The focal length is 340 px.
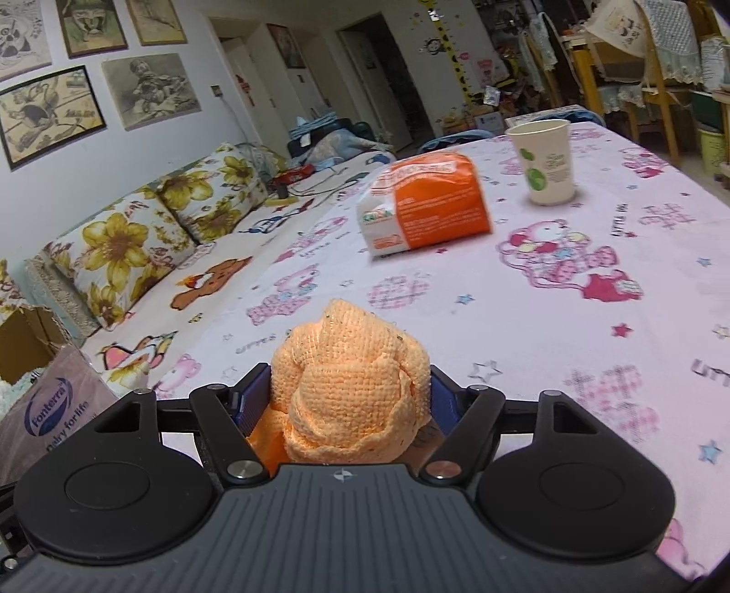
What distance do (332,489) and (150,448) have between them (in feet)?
0.129

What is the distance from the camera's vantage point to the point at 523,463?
0.057 meters

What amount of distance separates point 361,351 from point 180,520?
0.267 feet

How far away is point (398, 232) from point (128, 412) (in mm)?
318

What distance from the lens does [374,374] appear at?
111 millimetres

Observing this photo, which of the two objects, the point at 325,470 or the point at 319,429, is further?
the point at 319,429

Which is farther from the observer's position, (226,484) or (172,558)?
(226,484)

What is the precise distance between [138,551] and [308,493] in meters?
0.031

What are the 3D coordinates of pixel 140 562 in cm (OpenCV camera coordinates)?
(-3.1, 3.9, 3.5)

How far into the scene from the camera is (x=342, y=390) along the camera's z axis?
4.31 inches

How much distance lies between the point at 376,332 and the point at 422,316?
14.9 cm

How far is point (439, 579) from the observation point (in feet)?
0.116

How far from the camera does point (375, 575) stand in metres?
0.037

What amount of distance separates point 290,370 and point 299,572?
0.087m

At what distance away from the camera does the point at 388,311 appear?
0.290m

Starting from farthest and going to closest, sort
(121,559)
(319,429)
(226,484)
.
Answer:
(319,429), (226,484), (121,559)

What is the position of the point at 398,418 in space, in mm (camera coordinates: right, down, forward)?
(17, 38, 109)

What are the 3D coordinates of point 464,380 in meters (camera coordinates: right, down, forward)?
(0.069, 0.046, 0.193)

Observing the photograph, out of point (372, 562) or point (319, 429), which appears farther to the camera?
point (319, 429)

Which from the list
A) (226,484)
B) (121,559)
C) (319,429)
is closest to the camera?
(121,559)

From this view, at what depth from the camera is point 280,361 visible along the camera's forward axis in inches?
4.96

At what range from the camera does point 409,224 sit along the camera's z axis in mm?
348

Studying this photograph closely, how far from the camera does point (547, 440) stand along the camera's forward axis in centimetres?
6.2
